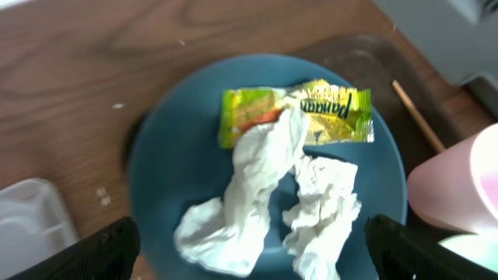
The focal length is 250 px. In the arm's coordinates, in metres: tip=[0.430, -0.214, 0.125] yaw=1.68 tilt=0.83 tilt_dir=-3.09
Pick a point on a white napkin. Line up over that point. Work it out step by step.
White napkin: pixel (320, 218)
Where the gripper would land: (239, 233)
Offset right in the picture: about 0.062 m
Offset up in the picture: about 0.011 m
Picture right, in the arm's axes = (cos(yaw), sin(yaw)) = (cos(1.68), sin(1.68)) = (-0.109, 0.994)
Picture up, in the arm's axes = (-sin(yaw), cos(yaw)) = (-0.994, -0.109)
Move = offset right * picture right + offset up * picture up = 0.062 * (-0.109, 0.994) + 0.011 * (-0.994, -0.109) = (-0.018, 0.060) m
New position = tip + move = (0.430, -0.214) + (-0.018, 0.060) = (0.412, -0.154) m
Length of the move = sqrt((-0.018)^2 + 0.060^2) = 0.063 m
Lined up before the move (within 0.02 m)? 0.063 >= 0.02, so no
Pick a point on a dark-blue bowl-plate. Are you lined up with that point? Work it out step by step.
Dark-blue bowl-plate: pixel (180, 164)
Where the gripper would land: (239, 233)
Offset right in the picture: about -0.051 m
Offset up in the picture: about 0.055 m
Picture right, in the arm's axes = (cos(yaw), sin(yaw)) = (cos(1.68), sin(1.68)) = (-0.109, 0.994)
Picture up, in the arm's axes = (-sin(yaw), cos(yaw)) = (-0.994, -0.109)
Move = offset right * picture right + offset up * picture up = -0.051 * (-0.109, 0.994) + 0.055 * (-0.994, -0.109) = (-0.049, -0.057) m
New position = tip + move = (0.430, -0.214) + (-0.049, -0.057) = (0.381, -0.271) m
Length of the move = sqrt((-0.049)^2 + (-0.057)^2) = 0.075 m
Lined up (within 0.02 m)? 0.075 >= 0.02, so no
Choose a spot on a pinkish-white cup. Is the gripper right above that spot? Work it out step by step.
Pinkish-white cup: pixel (454, 181)
Where the gripper would land: (239, 233)
Offset right in the picture: about 0.140 m
Offset up in the picture: about 0.033 m
Picture right, in the arm's axes = (cos(yaw), sin(yaw)) = (cos(1.68), sin(1.68)) = (-0.109, 0.994)
Picture up, in the arm's axes = (-sin(yaw), cos(yaw)) = (-0.994, -0.109)
Move = offset right * picture right + offset up * picture up = 0.140 * (-0.109, 0.994) + 0.033 * (-0.994, -0.109) = (-0.048, 0.136) m
New position = tip + move = (0.430, -0.214) + (-0.048, 0.136) = (0.382, -0.078) m
Length of the move = sqrt((-0.048)^2 + 0.136^2) = 0.144 m
Lined up (within 0.02 m)? 0.144 >= 0.02, so no
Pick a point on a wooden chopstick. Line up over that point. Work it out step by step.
Wooden chopstick: pixel (433, 139)
Where the gripper would land: (239, 233)
Offset right in the picture: about 0.187 m
Offset up in the picture: about 0.088 m
Picture right, in the arm's axes = (cos(yaw), sin(yaw)) = (cos(1.68), sin(1.68)) = (-0.109, 0.994)
Picture up, in the arm's axes = (-sin(yaw), cos(yaw)) = (-0.994, -0.109)
Move = offset right * picture right + offset up * picture up = 0.187 * (-0.109, 0.994) + 0.088 * (-0.994, -0.109) = (-0.108, 0.176) m
New position = tip + move = (0.430, -0.214) + (-0.108, 0.176) = (0.322, -0.038) m
Length of the move = sqrt((-0.108)^2 + 0.176^2) = 0.206 m
Lined up before the move (within 0.02 m)? 0.206 >= 0.02, so no
